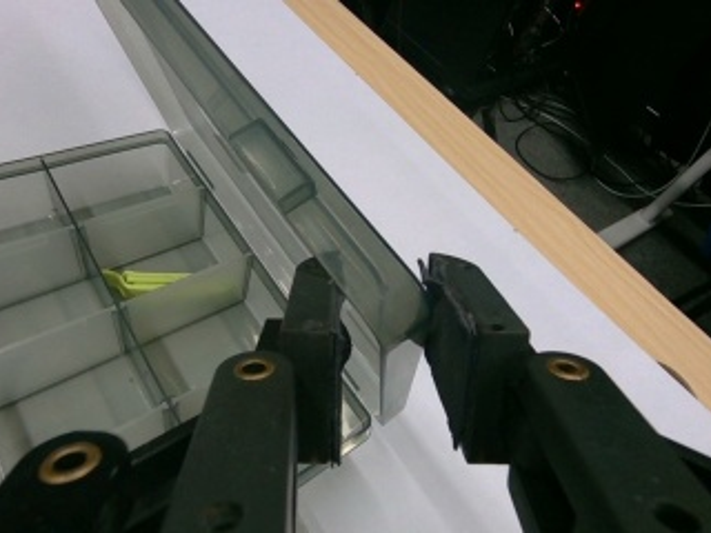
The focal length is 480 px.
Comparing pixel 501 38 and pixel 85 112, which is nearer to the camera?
pixel 85 112

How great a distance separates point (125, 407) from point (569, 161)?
1.734m

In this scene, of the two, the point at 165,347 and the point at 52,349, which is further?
the point at 165,347

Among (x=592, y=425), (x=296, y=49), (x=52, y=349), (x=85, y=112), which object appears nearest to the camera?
(x=592, y=425)

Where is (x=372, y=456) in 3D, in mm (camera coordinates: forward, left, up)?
(231, -8, -91)

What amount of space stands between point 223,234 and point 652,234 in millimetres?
1645

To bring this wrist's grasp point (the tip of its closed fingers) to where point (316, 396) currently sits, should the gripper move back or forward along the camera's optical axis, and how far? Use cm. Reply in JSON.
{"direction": "back", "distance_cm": 3.7}

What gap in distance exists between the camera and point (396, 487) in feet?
0.740

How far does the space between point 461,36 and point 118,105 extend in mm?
1364

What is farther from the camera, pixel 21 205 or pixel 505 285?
pixel 505 285

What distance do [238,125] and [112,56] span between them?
1.056 ft

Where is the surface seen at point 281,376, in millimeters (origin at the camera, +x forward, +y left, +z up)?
(66, 10, -15)

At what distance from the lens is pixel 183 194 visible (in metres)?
0.244

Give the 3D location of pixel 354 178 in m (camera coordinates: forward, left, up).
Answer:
(0.346, 0.001, 0.063)

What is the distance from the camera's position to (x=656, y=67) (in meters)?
1.443

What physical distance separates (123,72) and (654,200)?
62.32 inches

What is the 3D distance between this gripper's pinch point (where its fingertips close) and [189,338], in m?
0.158

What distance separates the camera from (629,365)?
0.307 metres

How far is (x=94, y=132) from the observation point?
1.003 feet

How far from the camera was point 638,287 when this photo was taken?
0.391m

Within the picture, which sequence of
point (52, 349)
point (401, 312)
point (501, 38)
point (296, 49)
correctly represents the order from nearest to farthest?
point (401, 312), point (52, 349), point (296, 49), point (501, 38)

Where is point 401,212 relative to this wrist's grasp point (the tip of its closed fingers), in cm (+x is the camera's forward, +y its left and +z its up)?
(22.5, -2.5, 4.4)

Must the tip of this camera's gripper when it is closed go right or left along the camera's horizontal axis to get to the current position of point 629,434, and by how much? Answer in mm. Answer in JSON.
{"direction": "right", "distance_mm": 26}

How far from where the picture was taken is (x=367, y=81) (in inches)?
18.36

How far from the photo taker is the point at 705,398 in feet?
1.118

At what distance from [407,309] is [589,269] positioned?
0.349 meters

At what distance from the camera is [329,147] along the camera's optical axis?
35.9cm
